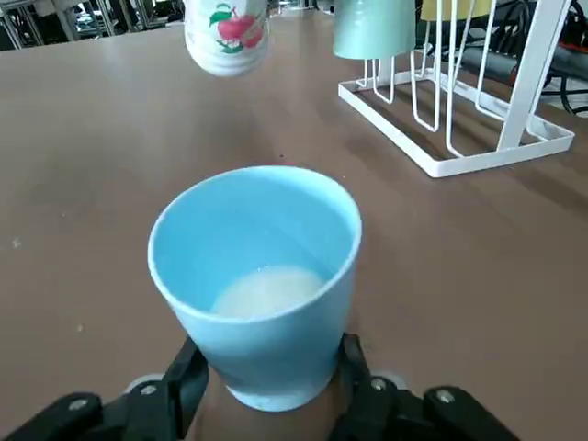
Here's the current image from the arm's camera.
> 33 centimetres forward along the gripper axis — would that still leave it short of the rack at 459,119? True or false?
false
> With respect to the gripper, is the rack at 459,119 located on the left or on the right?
right
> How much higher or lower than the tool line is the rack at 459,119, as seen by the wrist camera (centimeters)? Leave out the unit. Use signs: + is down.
-14
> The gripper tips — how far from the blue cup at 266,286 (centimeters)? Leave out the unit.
3
